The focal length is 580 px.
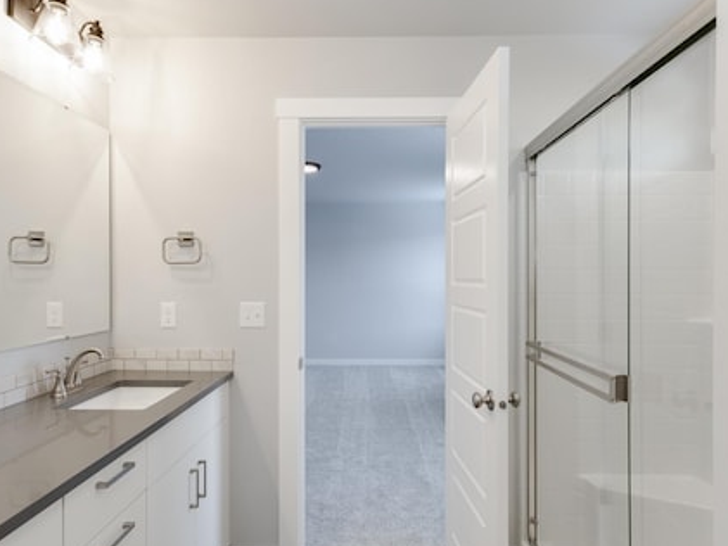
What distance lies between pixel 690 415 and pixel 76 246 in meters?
2.26

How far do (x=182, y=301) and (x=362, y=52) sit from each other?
4.57ft

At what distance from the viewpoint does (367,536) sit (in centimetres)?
288

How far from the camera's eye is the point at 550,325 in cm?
242

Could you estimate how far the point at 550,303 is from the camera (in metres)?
2.45

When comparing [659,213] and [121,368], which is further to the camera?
[121,368]

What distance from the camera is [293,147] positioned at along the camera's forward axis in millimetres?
2607

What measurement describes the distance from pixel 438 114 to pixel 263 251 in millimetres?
995

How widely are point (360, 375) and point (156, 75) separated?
5.83 metres

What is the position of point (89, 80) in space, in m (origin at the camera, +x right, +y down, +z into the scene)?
(-1.17, -0.82, 2.43)

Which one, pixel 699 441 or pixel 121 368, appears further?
pixel 121 368

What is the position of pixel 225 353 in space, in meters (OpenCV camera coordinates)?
(-0.64, 0.37, 2.59)

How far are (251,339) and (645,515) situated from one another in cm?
167

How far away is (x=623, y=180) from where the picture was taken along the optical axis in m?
1.93

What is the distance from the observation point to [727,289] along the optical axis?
0.91m

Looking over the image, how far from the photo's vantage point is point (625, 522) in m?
1.84

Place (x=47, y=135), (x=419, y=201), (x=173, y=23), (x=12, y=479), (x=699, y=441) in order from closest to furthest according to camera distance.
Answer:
(x=12, y=479), (x=699, y=441), (x=47, y=135), (x=173, y=23), (x=419, y=201)

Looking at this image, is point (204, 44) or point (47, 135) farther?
point (204, 44)

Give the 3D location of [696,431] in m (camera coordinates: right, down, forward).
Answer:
(0.94, 0.45, 1.66)

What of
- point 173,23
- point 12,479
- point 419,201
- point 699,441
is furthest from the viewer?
point 419,201

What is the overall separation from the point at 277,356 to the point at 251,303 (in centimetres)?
27

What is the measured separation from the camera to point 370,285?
8.75 metres

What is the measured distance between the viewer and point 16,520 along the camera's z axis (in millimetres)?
981
